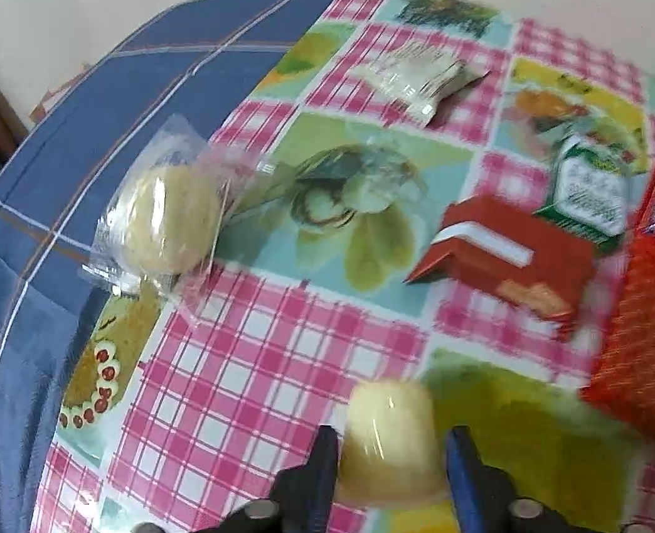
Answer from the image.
Q: depth from camera for the silver pack at pixel (x=415, y=80)
A) 100 centimetres
B) 10 centimetres
C) 47 centimetres
D) 22 centimetres
A: D
Q: depth from camera for the wrapped round bun at pixel (x=167, y=221)
A) 9 centimetres
B) 5 centimetres
C) 17 centimetres
D) 3 centimetres
A: C
Q: depth from camera for the small yellow jelly cup at pixel (x=388, y=441)
A) 21 centimetres
B) 10 centimetres
A: B
Q: depth from camera for point (x=290, y=171)
A) 22 centimetres
B) 15 centimetres
A: A
Q: depth from camera for point (x=239, y=491)
A) 14 centimetres
B) 4 centimetres
C) 8 centimetres
A: A
Q: depth from camera for point (x=556, y=329)
A) 8 centimetres
B) 4 centimetres
C) 16 centimetres
A: C
